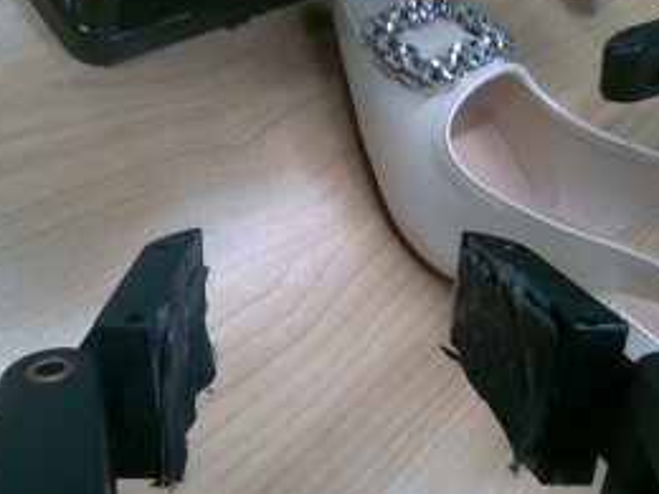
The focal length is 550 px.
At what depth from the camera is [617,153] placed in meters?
0.215

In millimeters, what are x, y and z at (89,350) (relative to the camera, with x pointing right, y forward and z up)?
(-32, 71, -14)

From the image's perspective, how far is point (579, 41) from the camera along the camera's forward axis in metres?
0.344

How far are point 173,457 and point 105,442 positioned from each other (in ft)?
0.077

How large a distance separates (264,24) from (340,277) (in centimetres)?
11.5

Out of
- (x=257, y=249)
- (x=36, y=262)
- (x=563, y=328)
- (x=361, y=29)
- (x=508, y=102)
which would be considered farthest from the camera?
(x=508, y=102)

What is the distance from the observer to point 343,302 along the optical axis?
19.7 centimetres

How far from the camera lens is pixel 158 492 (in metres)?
0.145

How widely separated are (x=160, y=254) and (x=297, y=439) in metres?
0.098

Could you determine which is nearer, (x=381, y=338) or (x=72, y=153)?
(x=72, y=153)

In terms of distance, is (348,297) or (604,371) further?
(348,297)

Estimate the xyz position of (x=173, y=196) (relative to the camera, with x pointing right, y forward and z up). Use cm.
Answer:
(-5.3, 18.3, 1.7)

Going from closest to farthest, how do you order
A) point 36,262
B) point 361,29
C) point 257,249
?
point 36,262
point 257,249
point 361,29

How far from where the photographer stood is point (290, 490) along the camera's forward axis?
0.161 metres

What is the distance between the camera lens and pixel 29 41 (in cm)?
18.1

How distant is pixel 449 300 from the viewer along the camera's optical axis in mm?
219

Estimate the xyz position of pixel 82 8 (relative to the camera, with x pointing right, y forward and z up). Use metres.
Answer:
(-0.081, 0.176, 0.078)

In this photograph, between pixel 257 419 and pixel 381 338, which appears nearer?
pixel 257 419

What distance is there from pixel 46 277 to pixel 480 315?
0.122 meters

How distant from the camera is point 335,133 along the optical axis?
0.228m

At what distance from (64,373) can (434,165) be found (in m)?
0.154

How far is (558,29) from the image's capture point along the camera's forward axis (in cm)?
34.0

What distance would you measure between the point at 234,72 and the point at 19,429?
18.3cm
